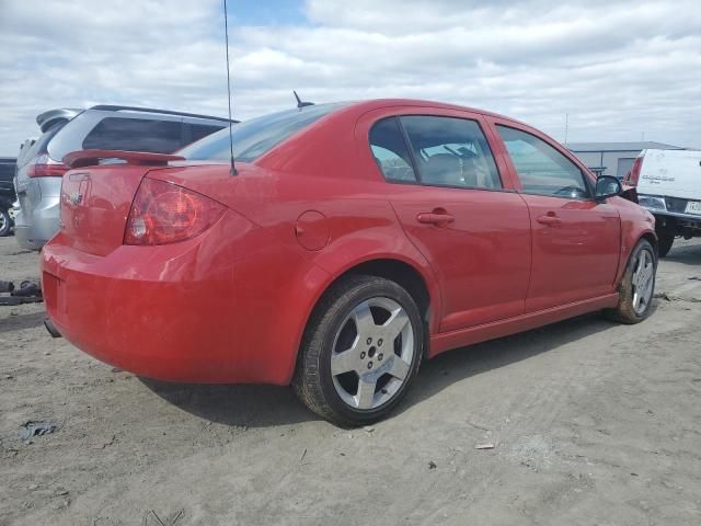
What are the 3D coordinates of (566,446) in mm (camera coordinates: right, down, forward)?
(979, 830, 2709)

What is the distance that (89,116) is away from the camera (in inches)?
243

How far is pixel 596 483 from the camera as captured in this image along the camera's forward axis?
2.40 metres

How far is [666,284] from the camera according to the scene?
6.79 metres

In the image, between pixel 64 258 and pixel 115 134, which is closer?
pixel 64 258

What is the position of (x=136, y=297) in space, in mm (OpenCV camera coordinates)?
(-847, 136, 2367)

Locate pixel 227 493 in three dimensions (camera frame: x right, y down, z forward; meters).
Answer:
(-0.48, 0.90, 2.33)

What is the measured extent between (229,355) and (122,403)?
3.32 ft

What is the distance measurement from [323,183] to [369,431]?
3.95ft

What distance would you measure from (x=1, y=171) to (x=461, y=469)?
570 inches

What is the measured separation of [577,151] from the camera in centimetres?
3572

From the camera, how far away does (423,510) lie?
87.9 inches

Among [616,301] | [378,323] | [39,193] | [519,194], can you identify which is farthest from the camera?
[39,193]

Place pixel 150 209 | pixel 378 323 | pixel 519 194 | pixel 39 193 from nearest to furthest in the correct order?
pixel 150 209, pixel 378 323, pixel 519 194, pixel 39 193

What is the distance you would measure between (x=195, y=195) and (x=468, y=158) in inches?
71.6

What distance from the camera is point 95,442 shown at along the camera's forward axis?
8.98 feet

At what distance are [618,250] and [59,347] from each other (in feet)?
13.5

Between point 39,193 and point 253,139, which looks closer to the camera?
point 253,139

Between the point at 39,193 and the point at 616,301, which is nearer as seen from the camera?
the point at 616,301

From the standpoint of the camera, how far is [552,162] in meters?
4.20

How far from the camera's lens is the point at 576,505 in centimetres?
225

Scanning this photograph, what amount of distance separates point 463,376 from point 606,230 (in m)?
1.64

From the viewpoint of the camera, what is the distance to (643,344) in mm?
4328
